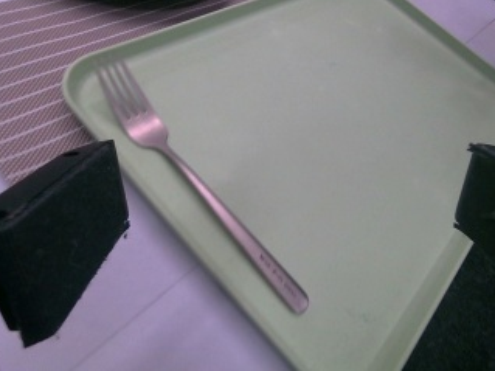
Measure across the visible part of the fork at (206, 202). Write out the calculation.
Physical size ≈ 20.2 cm
Opposite edges: (100, 68), (294, 313)
Size in pixels = √((294 - 100)² + (313 - 68)²) = 313 px
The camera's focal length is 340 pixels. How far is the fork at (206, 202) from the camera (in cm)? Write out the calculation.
Depth = focal length · physical size / size in pixels = 340 · 20.2 / 313 = 21.9 cm
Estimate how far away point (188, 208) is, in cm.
19.8
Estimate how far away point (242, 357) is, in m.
0.168
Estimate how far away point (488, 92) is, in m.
0.360
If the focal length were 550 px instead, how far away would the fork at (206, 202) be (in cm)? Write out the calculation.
Depth = focal length · physical size / size in pixels = 550 · 20.2 / 313 = 35.5 cm
